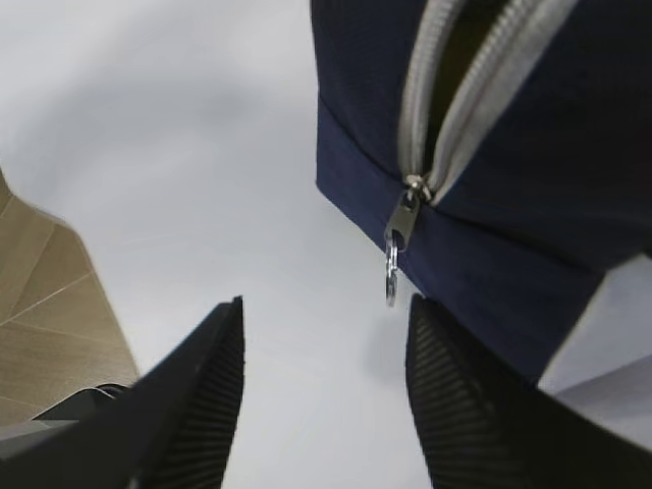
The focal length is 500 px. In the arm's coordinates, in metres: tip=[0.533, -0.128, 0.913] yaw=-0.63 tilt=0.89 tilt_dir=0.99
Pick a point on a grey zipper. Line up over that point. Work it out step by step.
Grey zipper: at (526, 25)
Spot straight below the gripper: (337, 397)
Offset right in the picture ~ 0.036 m
Offset up in the picture ~ 0.034 m
Picture right, in the arm's axes = (cos(yaw), sin(yaw)) = (cos(-0.63), sin(-0.63)) = (0.808, -0.589)
Picture up, in the arm's axes = (-sin(yaw), cos(yaw)) = (0.589, 0.808)
Move = offset right * picture right + offset up * picture up = 0.036 * (0.808, -0.589) + 0.034 * (0.589, 0.808) = (0.049, 0.006) m
Target = tip + move = (0.533, -0.128) + (0.049, 0.006) = (0.582, -0.122) m
Length of the move = sqrt(0.049**2 + 0.006**2) = 0.049 m
Already lined up (within 0.02 m)? 0.049 >= 0.02, so no
